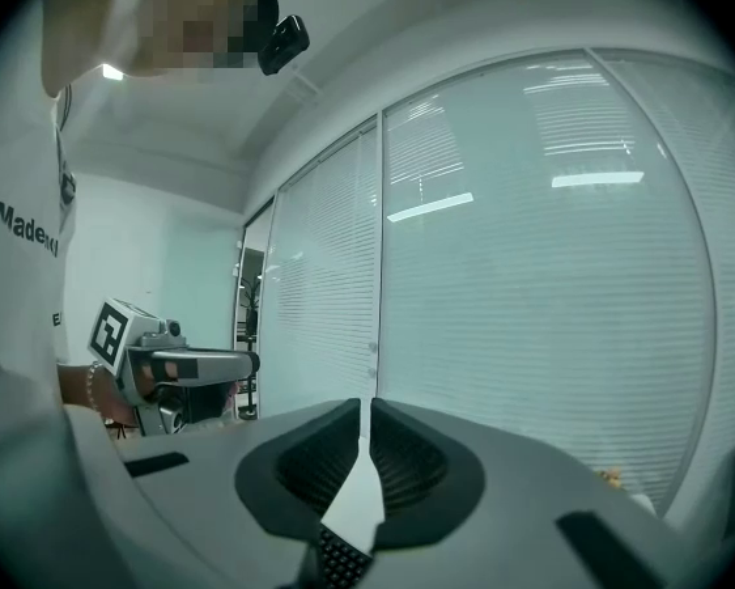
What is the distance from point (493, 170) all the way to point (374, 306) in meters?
0.623

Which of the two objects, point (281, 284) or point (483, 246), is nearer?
point (483, 246)

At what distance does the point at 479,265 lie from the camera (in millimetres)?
539

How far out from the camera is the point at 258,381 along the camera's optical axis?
1.311 m

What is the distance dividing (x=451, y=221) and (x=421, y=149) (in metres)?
0.362

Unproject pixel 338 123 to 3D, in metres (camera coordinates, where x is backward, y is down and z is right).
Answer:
(-1.116, -1.171, -0.193)

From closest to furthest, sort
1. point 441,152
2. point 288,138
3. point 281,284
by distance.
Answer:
1. point 441,152
2. point 281,284
3. point 288,138

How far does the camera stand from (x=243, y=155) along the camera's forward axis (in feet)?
6.985

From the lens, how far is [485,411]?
46.9 cm

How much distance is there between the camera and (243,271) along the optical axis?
212.8cm

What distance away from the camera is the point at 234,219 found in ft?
6.820

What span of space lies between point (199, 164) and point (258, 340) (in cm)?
230.4

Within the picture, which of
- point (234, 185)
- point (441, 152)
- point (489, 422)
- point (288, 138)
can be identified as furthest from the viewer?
point (234, 185)

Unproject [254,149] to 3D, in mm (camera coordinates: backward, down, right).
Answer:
(-2118, -1965, -1499)

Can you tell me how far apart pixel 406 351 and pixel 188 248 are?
2.415m

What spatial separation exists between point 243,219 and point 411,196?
2.212m

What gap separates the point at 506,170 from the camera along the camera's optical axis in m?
0.496

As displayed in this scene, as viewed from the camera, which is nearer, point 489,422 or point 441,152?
point 489,422

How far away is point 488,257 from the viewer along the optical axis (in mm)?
524

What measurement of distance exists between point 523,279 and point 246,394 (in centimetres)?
276.8

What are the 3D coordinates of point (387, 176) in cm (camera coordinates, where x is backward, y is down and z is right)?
(-77.9, -50.6, 8.8)

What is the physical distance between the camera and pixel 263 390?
1.254 meters

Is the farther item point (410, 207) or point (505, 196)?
point (410, 207)
